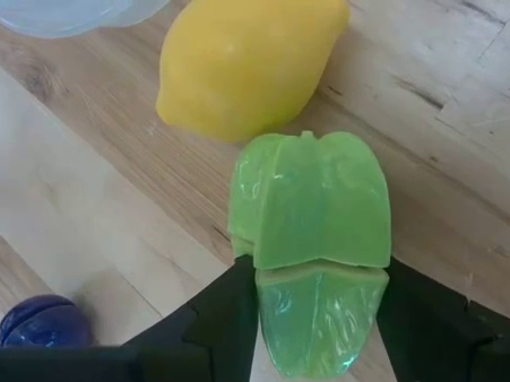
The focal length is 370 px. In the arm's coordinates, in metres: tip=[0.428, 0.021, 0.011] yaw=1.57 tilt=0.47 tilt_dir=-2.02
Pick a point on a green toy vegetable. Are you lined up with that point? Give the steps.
Green toy vegetable: at (308, 201)
Going straight down, the gripper lands at: (317, 267)
Offset right in the picture ≈ 0.004 m
Offset up in the picture ≈ 0.023 m
Picture right, in the arm's axes = (cos(yaw), sin(yaw)) = (cos(1.57), sin(1.57)) = (0.001, 1.000)
Picture up, in the arm's axes = (-sin(yaw), cos(yaw)) = (-1.000, 0.001)
Move = offset right × picture right + offset up × picture up = 0.004 × (0.001, 1.000) + 0.023 × (-1.000, 0.001) = (-0.023, 0.004) m
New position = tip + move = (0.428, 0.021) + (-0.023, 0.004) = (0.405, 0.025) m
Distance to move = √((-0.023)² + 0.004²) = 0.023 m
Lined up (within 0.02 m)? 0.023 ≥ 0.02, so no
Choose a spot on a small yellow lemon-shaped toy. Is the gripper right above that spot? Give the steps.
Small yellow lemon-shaped toy: at (248, 46)
Going straight down, the gripper lands at: (317, 267)
Offset right in the picture ≈ -0.016 m
Offset up in the picture ≈ 0.062 m
Picture right, in the arm's axes = (cos(yaw), sin(yaw)) = (cos(1.57), sin(1.57)) = (0.001, 1.000)
Picture up, in the arm's axes = (-sin(yaw), cos(yaw)) = (-1.000, 0.001)
Move = offset right × picture right + offset up × picture up = -0.016 × (0.001, 1.000) + 0.062 × (-1.000, 0.001) = (-0.062, -0.016) m
New position = tip + move = (0.428, 0.021) + (-0.062, -0.016) = (0.366, 0.005) m
Distance to move = √((-0.062)² + (-0.016)²) = 0.064 m
Lined up (within 0.02 m)? 0.064 ≥ 0.02, so no
